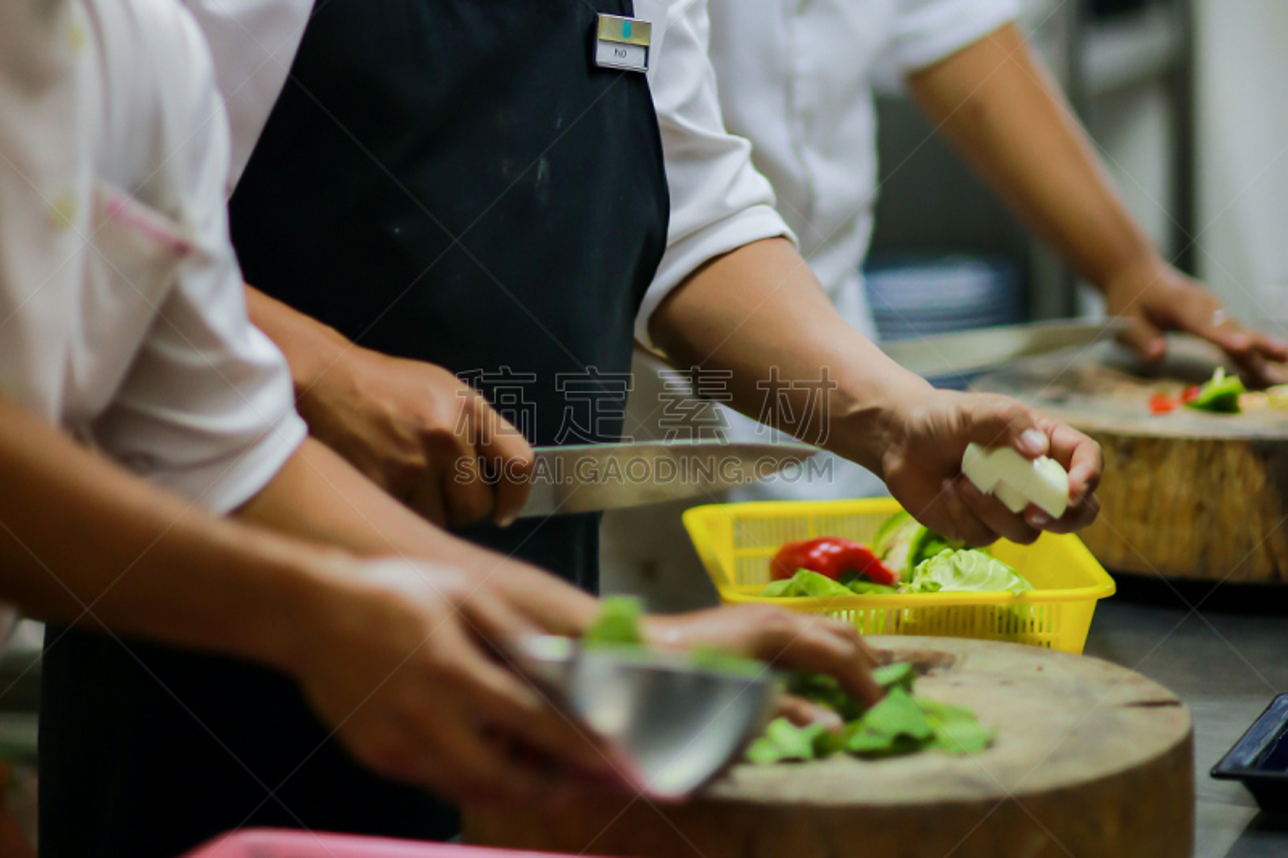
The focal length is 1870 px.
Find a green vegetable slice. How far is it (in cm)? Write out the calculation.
Position in the image: (966, 573)
Opposite edges: (913, 572), (1032, 586)
Size in the image = √((1032 − 913)² + (586 − 572)²) = 120 px
Real size ≈ 8.1 cm
Distance = focal length × real size ÷ size in the image = 1870 × 8.1 ÷ 120 = 126.2 cm
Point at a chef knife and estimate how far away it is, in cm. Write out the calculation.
Position in the image: (648, 472)
Opposite edges: (532, 485), (815, 449)
Size in the image = √((815 − 532)² + (485 − 449)²) = 285 px
Real size ≈ 18.5 cm
Distance = focal length × real size ÷ size in the image = 1870 × 18.5 ÷ 285 = 121.4 cm
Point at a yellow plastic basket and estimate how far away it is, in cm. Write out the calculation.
Position in the image: (923, 612)
Opposite edges: (691, 535), (1093, 609)
Size in the image = √((1093 − 691)² + (609 − 535)²) = 409 px
Real size ≈ 28.1 cm
Distance = focal length × real size ÷ size in the image = 1870 × 28.1 ÷ 409 = 128.5 cm
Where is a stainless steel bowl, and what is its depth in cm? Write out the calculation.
Position in the image: (656, 707)
Opposite edges: (514, 655), (759, 733)
Size in the image = √((759 − 514)² + (733 − 655)²) = 257 px
Real size ≈ 11.9 cm
Distance = focal length × real size ÷ size in the image = 1870 × 11.9 ÷ 257 = 86.6 cm
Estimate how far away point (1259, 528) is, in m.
1.42
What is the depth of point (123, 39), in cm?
92.1
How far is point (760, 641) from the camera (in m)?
0.95
